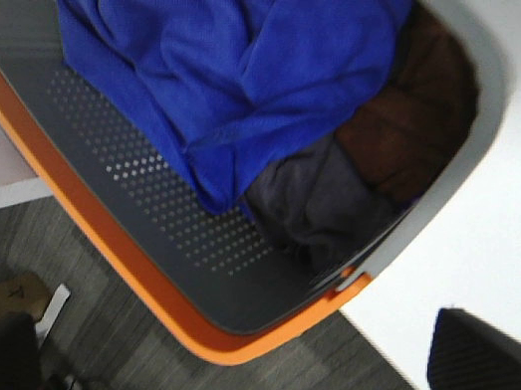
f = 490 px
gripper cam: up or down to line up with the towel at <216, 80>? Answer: Up.
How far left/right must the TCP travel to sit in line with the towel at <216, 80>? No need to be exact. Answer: 0.01 meters left.
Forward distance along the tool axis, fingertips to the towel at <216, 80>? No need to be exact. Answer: 0.32 meters.
